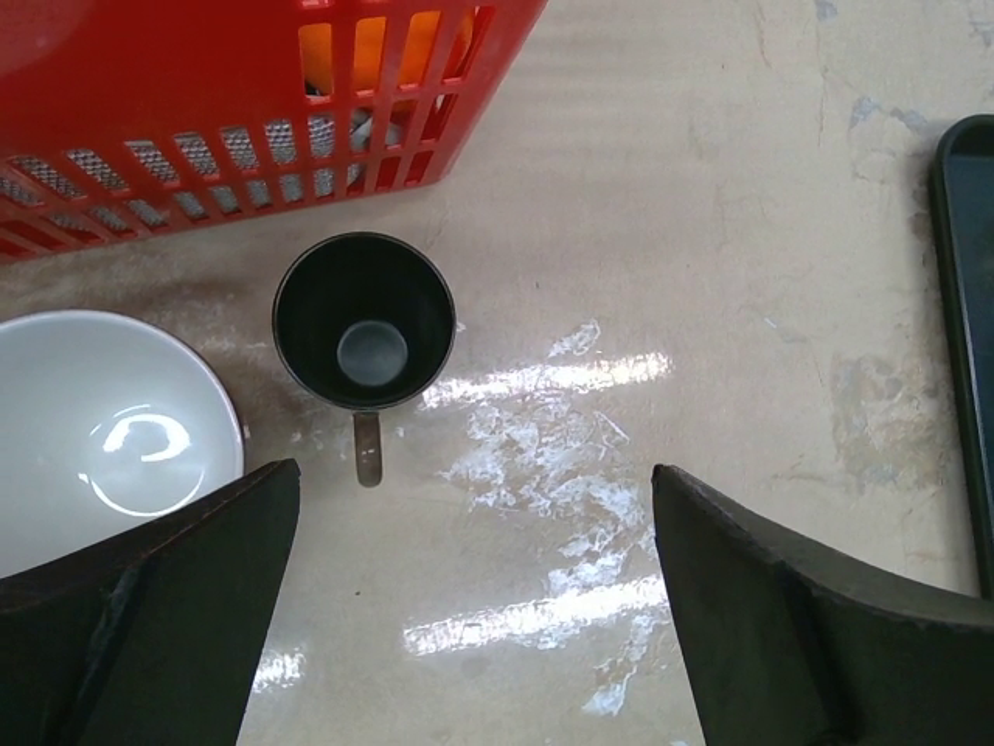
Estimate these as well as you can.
fingertip approach distance the mug - 137 mm
required lateral move for the black tray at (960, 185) - Right
L/R of the mug w.r.t. gripper - Left
the black tray ahead of fingertips along the gripper's axis - 268 mm
